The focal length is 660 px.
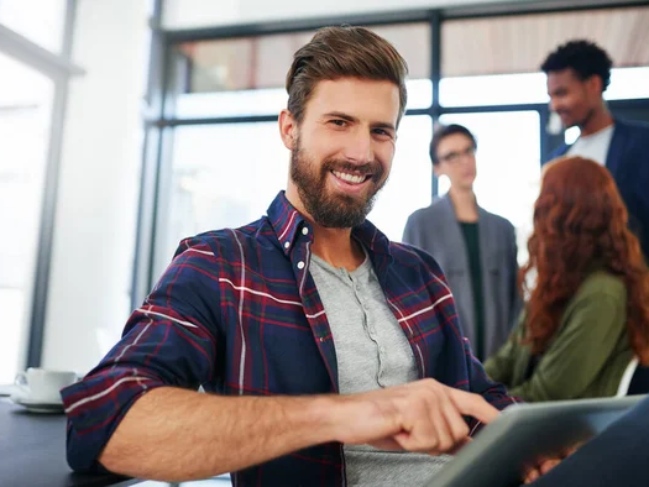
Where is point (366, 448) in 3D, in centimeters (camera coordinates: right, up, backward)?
(7, -33, -106)

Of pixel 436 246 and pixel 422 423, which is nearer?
pixel 422 423

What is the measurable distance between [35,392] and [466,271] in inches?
88.7

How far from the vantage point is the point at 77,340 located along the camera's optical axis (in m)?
4.30

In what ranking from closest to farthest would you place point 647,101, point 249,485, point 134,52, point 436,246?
1. point 249,485
2. point 436,246
3. point 647,101
4. point 134,52

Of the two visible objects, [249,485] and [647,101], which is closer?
[249,485]

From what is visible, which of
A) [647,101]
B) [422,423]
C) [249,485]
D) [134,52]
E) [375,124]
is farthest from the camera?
[134,52]

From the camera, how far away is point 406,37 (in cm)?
428

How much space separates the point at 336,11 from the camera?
4.38 meters

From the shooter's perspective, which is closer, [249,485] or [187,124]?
[249,485]

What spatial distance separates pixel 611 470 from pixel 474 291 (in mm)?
2537

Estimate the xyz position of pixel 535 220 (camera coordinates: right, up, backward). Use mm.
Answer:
(656, 71, -2045)

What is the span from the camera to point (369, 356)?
1.13m

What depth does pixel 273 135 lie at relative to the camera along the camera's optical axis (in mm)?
4441

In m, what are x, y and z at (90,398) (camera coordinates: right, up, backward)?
(-0.27, -0.18, -0.74)

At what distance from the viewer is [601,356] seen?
5.82ft

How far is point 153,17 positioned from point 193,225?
1.53 meters

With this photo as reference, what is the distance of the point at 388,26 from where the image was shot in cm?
433

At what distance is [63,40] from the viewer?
4.43 m

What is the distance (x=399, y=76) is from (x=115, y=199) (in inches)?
137

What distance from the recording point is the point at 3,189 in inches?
158

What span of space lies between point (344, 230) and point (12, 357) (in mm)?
3589

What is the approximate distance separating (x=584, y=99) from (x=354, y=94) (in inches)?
82.5
